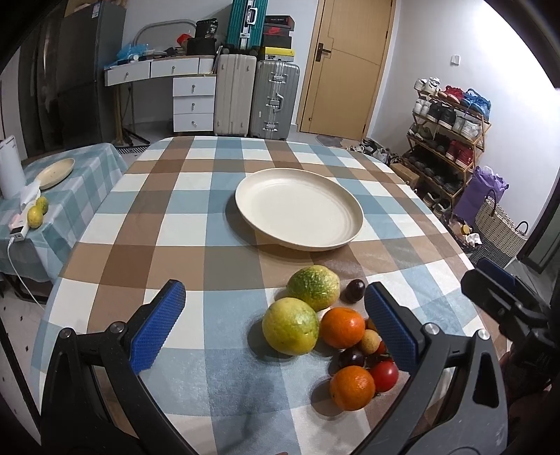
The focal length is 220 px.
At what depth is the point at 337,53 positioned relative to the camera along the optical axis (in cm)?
174.8

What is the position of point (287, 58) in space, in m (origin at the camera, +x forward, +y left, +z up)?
(1.460, -0.109, 1.364)

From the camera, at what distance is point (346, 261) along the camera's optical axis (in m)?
0.27

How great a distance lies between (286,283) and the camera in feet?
0.78

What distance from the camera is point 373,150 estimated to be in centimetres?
213.0

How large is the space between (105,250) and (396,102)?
2.72 m

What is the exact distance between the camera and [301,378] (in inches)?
6.03

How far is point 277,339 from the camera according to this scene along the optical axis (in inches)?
6.06

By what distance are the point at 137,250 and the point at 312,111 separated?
2.41m

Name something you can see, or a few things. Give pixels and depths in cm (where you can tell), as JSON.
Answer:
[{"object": "red tomato", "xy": [384, 376], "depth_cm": 13.3}, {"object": "side table", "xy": [80, 168]}, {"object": "yellow-green citrus", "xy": [290, 326], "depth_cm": 15.4}, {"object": "dark plum", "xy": [351, 358], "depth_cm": 15.3}, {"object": "checked desk", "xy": [147, 245], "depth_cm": 24.2}, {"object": "orange", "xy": [342, 327], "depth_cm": 16.3}]

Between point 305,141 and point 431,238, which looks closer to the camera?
point 431,238

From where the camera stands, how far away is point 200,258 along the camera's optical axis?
0.801 feet

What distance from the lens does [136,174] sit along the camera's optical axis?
0.37 meters

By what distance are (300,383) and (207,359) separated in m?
0.09

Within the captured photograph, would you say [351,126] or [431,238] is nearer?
[431,238]

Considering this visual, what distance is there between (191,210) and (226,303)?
16.2cm

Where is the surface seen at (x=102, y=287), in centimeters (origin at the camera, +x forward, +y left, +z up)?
(18.0, 19.7, -7.8)

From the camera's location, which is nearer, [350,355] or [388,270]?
[350,355]
